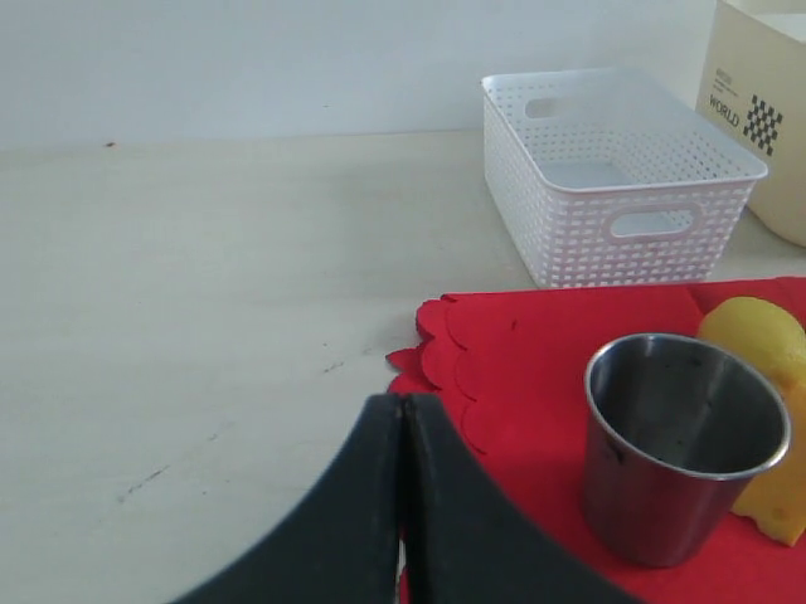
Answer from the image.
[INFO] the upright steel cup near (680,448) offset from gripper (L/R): right: 131 mm
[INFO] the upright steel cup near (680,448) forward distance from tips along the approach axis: 148 mm
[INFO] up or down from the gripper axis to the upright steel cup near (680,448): down
